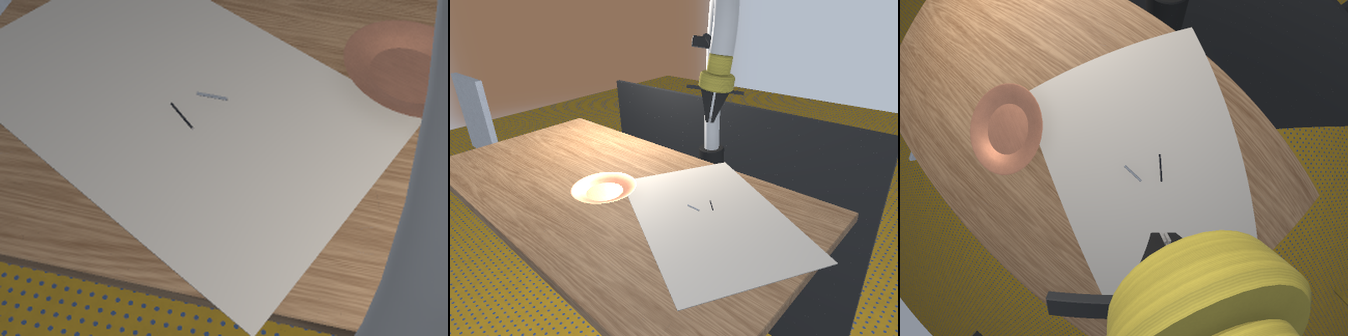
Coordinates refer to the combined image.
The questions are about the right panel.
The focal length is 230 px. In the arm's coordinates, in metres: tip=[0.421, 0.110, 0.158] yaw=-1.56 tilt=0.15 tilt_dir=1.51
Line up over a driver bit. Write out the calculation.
Driver bit: at (1161, 168)
Where the gripper would land: (1154, 180)
Offset right in the image ≈ 0.009 m
Offset up in the image ≈ 0.023 m
Image right, in the arm's axes = (cos(yaw), sin(yaw)) = (cos(-1.56), sin(-1.56)) = (0.011, -1.000)
Image up, in the arm's axes = (-sin(yaw), cos(yaw)) = (1.000, 0.011)
Move = offset right * image right + offset up * image up = 0.009 * (0.011, -1.000) + 0.023 * (1.000, 0.011) = (0.023, -0.009) m
Goal = tip + move = (0.421, 0.110) + (0.023, -0.009) = (0.444, 0.101) m
Length of the move = sqrt(0.023^2 + (-0.009)^2) = 0.025 m
Lined up to begin with (within 0.02 m)? 0.025 >= 0.02, so no
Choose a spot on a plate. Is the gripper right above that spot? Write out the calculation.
Plate: at (1006, 128)
Where the gripper would land: (1154, 180)
Offset right in the image ≈ -0.301 m
Offset up in the image ≈ 0.097 m
Image right, in the arm's axes = (cos(yaw), sin(yaw)) = (cos(-1.56), sin(-1.56)) = (0.011, -1.000)
Image up, in the arm's axes = (-sin(yaw), cos(yaw)) = (1.000, 0.011)
Move = offset right * image right + offset up * image up = -0.301 * (0.011, -1.000) + 0.097 * (1.000, 0.011) = (0.094, 0.302) m
Goal = tip + move = (0.421, 0.110) + (0.094, 0.302) = (0.515, 0.412) m
Length of the move = sqrt(0.094^2 + 0.302^2) = 0.316 m
Lined up (within 0.02 m)? 0.316 >= 0.02, so no
